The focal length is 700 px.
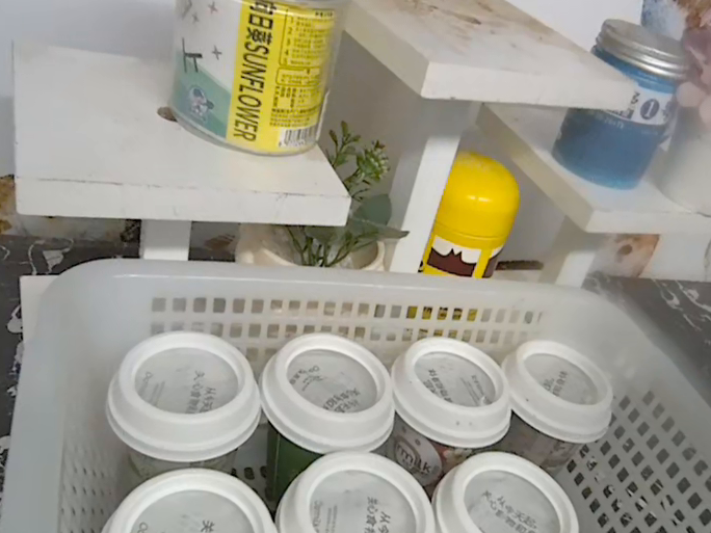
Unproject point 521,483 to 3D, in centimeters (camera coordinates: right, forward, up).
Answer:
(8.3, 33.4, -10.2)

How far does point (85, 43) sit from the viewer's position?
1.681 ft

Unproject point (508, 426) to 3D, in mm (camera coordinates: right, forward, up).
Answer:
(92, 407, -91)

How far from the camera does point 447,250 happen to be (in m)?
0.492

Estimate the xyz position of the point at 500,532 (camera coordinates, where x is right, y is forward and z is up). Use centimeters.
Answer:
(6.8, 31.2, -11.7)

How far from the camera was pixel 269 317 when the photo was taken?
0.391 meters

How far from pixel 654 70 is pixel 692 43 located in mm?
43

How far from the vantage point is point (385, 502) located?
12.12 inches

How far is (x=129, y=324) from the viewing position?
36.5 centimetres

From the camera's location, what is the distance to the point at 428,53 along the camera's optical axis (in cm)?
33.4

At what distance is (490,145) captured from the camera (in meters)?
0.543

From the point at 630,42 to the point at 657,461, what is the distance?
0.786ft

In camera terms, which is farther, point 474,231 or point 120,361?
point 474,231

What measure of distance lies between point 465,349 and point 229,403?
0.474 ft

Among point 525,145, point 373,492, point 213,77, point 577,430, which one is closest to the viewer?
point 373,492

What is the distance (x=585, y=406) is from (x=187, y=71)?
27.4 centimetres

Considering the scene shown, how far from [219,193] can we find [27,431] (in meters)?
0.124

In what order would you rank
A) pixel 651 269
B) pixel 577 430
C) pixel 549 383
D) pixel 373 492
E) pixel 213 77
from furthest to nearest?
pixel 651 269
pixel 549 383
pixel 577 430
pixel 213 77
pixel 373 492

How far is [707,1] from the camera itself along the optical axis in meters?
0.615

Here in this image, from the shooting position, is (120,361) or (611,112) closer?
(120,361)

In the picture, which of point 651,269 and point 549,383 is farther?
point 651,269

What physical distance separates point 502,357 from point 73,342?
10.00 inches

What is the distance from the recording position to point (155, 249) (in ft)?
1.339
